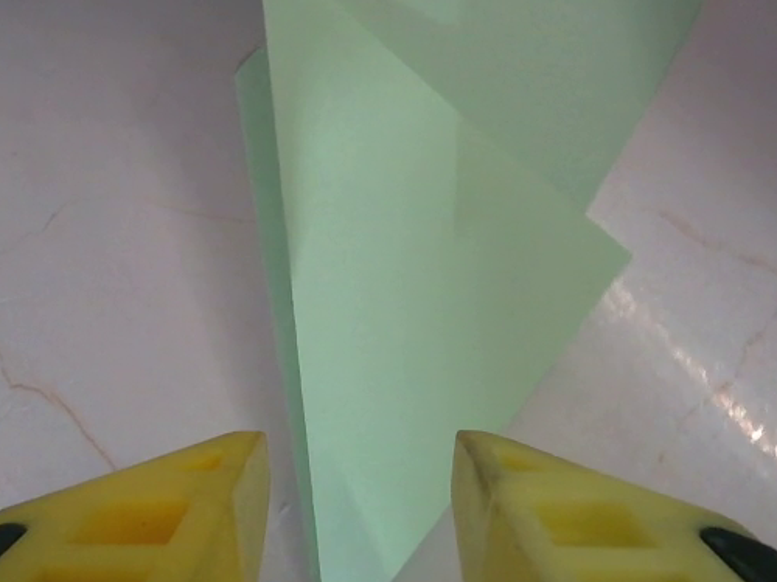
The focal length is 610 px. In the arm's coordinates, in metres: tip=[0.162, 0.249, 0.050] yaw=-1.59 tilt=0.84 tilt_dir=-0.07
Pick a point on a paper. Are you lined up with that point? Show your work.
Paper: pixel (468, 65)
Spot straight below the gripper: (352, 467)
Gap right in the picture ~ 0.025 m
Gap up in the picture ~ 0.087 m
Picture right, in the arm's axes = (cos(yaw), sin(yaw)) = (cos(-1.59), sin(-1.59)) = (-0.019, -1.000)
Picture up, in the arm's axes = (-sin(yaw), cos(yaw)) = (1.000, -0.019)
Move = gap right * picture right + gap up * picture up = 0.025 * (-0.019, -1.000) + 0.087 * (1.000, -0.019) = (0.087, -0.027) m
New position = tip + move = (0.162, 0.249) + (0.087, -0.027) = (0.249, 0.222) m
Length of the move = sqrt(0.087**2 + (-0.027)**2) = 0.091 m
Lined up (within 0.02 m)? 0.091 >= 0.02, so no
